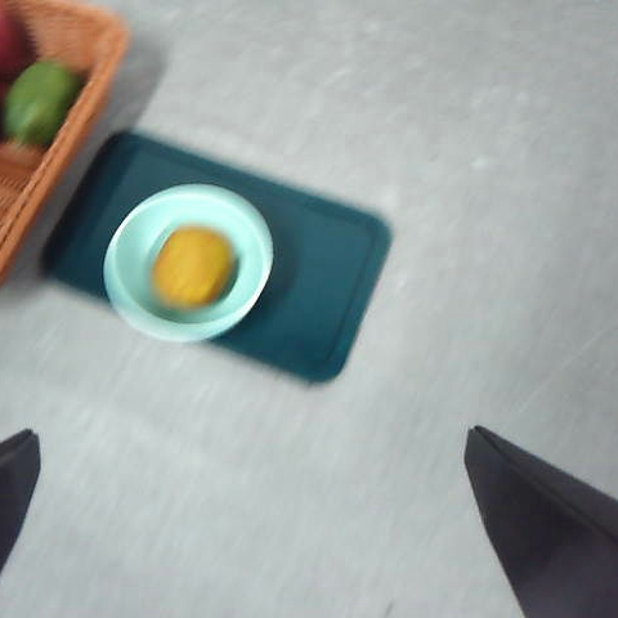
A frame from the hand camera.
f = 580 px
[request] If y coordinates were measured upward from the bottom edge of the photo, which of the green fruit at pixel <39, 102> or the orange-brown fruit would have the larger y?
1) the green fruit
2) the orange-brown fruit
[reply] 1
[request] With x increasing rightward, is the step dx from the image centre to the green fruit at pixel <39, 102> positive?
1) yes
2) no
[reply] 2
[request] If the green fruit at pixel <39, 102> is going to bump into the orange-brown fruit by moving sideways, it has to move which way in the picture, left or right?
1) right
2) left
[reply] 1
[request] Which side should I shove the orange-brown fruit from, left or right, so it slides out of the frame across the closer side edge?
1) right
2) left
[reply] 1
[request] Suppose the picture is drawn on a screen starting at its bottom row. Which shows up first, the orange-brown fruit or the green fruit at pixel <39, 102>?
1) the green fruit
2) the orange-brown fruit
[reply] 2
